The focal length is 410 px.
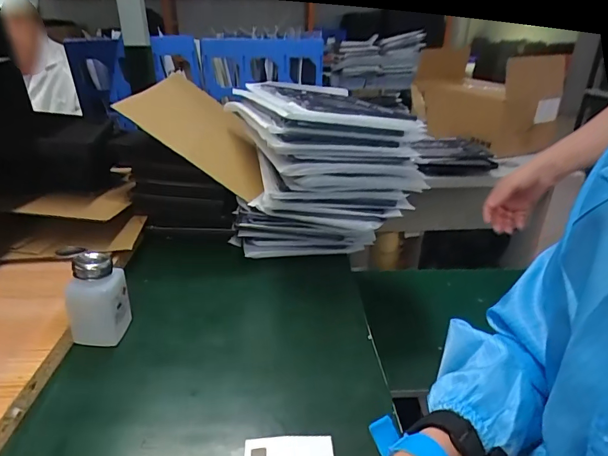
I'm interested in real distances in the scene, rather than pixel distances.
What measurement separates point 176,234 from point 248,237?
139 mm

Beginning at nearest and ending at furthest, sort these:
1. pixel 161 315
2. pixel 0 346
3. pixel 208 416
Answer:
pixel 208 416
pixel 0 346
pixel 161 315

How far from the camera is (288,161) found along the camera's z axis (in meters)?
0.528

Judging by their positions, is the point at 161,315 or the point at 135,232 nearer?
the point at 161,315

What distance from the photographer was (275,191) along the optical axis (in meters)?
0.554

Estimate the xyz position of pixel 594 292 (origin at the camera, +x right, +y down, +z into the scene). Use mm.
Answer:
(176, 39, 250)

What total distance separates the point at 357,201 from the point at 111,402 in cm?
38.0

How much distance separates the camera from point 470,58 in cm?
134.2

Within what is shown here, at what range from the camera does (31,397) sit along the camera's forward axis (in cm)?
40.3

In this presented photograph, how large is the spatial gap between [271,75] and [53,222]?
0.528 metres

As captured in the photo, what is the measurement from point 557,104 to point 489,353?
103.6 cm

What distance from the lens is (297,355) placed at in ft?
1.651

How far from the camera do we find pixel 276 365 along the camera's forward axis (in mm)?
486

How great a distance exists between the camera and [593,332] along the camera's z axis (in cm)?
24.4

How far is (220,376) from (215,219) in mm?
302

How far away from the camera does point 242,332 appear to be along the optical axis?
1.710ft

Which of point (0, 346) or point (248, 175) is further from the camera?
point (248, 175)

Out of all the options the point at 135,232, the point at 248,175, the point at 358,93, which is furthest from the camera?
the point at 358,93

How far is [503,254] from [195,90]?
39.03 inches

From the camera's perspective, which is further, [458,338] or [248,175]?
[248,175]

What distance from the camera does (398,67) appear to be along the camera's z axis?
6.317 ft

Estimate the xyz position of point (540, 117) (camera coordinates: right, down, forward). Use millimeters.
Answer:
(651, -303, 1133)

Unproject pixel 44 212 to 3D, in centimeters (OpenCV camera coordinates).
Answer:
(-37.6, -2.2, 59.3)
